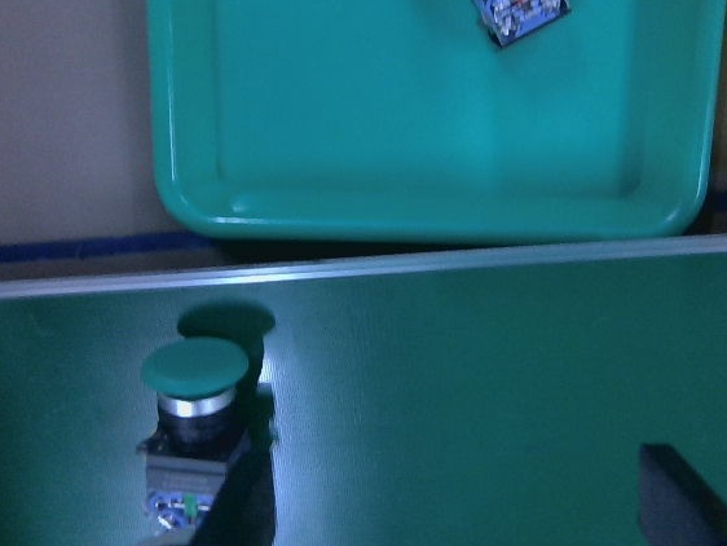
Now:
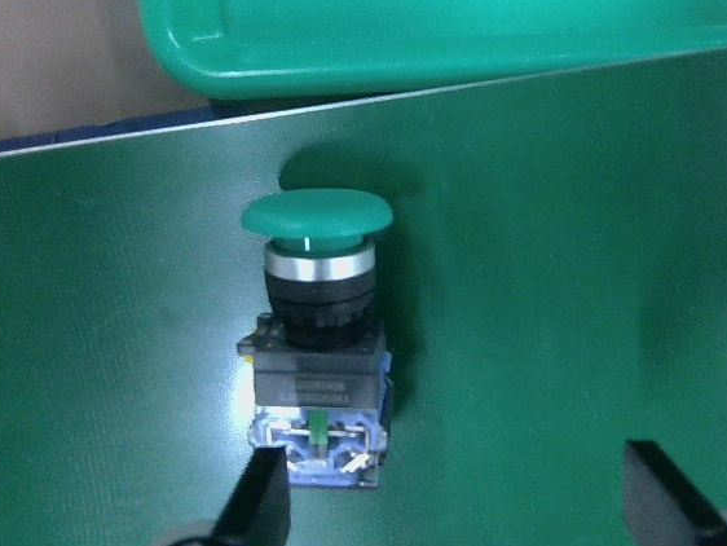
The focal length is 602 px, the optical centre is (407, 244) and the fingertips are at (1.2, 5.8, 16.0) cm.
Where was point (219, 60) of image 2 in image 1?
[214, 206]
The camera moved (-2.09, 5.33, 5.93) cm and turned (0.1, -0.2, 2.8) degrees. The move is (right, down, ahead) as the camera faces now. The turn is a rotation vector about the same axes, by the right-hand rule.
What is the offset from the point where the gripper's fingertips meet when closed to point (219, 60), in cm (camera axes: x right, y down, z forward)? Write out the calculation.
Match in image 1: (214, 206)
Lens distortion: small
Corrected for the turn = (214, 206) rotated by (-0.1, 0.2, -2.8) degrees = (215, 217)
Shift in y = 217 − 60 = 157 px
Pixels from centre = 217 − 244 = -27 px
Depth = (focal length × move down − pixels from centre × move ahead) / shift = (602 × 5.33 − (-27) × 5.93) / 157 = (3208.66 − (-160.11)) / 157 = 3368.77 / 157 = 21.5 cm
Right of the camera = (x − centre x) × depth / focal length = (219 − 407) × 21.5 / 602 = -6.7 cm
Down from the camera = (y − centre y) × depth / focal length = (60 − 244) × 21.5 / 602 = -6.6 cm
Offset = (right, down, depth) − fingertips = (-6.7, -6.6, 21.5) − (1.2, 5.8, 16.0) = (-7.9, -12.4, 5.5) cm
Between the fingers? no
